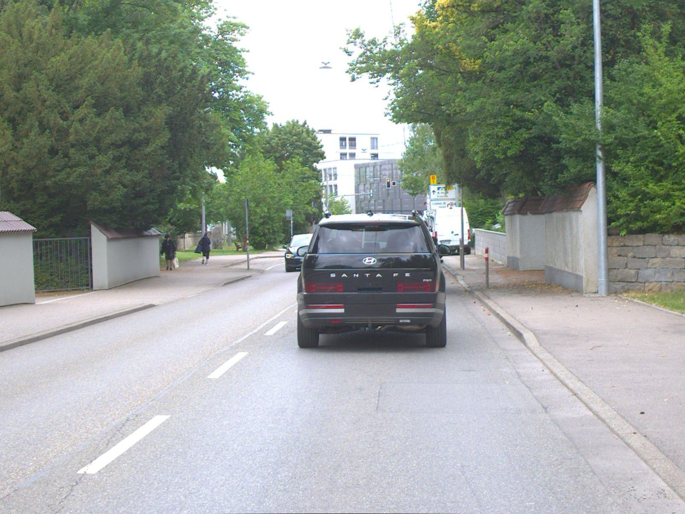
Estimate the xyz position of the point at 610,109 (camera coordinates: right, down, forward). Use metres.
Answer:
(5.17, -2.81, 28.31)

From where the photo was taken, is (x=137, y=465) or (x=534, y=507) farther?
(x=137, y=465)

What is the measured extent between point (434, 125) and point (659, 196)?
26.5 ft

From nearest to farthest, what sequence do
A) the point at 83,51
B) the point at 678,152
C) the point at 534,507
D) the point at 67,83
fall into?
the point at 534,507
the point at 678,152
the point at 67,83
the point at 83,51

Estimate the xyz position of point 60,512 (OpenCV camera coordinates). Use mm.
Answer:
(-1558, 1401, 8089)

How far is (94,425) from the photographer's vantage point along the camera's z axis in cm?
1200

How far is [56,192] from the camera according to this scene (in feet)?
137

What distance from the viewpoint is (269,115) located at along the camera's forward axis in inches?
3091

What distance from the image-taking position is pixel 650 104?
27994 mm

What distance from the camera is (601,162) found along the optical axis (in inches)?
1149

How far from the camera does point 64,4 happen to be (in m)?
49.2

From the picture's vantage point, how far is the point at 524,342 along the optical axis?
2094cm

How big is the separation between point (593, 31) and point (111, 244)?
17080mm

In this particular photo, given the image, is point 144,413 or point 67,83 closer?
point 144,413

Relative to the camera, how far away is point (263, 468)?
9608 millimetres

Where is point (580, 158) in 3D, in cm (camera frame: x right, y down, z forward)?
(478, -196, 2945)

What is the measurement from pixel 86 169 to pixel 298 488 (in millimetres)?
33501

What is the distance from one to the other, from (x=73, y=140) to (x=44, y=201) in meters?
2.09

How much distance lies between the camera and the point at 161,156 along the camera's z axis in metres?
43.5

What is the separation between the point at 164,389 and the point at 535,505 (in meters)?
6.99

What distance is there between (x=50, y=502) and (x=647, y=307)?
19.8 m

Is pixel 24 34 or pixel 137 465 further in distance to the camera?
pixel 24 34

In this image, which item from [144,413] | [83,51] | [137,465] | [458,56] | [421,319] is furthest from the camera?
[83,51]
